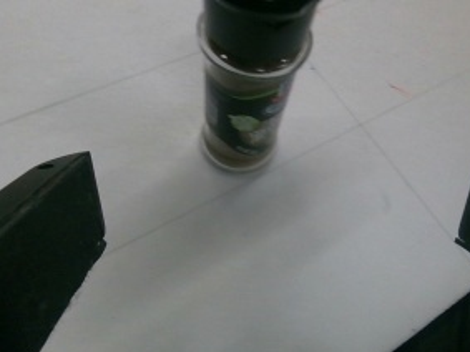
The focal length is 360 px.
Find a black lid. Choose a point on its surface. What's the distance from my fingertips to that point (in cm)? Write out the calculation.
Where the fingertips would meet: pixel (275, 183), depth ≈ 10.8 cm
Black lid: pixel (258, 29), depth ≈ 10.9 cm
Ahead = object depth - fingertip depth = 10.9 - 10.8 = 0.1 cm
Right of the fingertips ≈ -0.5 cm
Down from the fingertips ≈ -4.7 cm
Total distance = √(ahead² + right² + down²) = √(0.1² + (-0.5)² + (-4.7)²) = 4.7 cm
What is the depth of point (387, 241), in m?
0.189
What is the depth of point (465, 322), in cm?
17.7
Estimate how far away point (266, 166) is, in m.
0.198
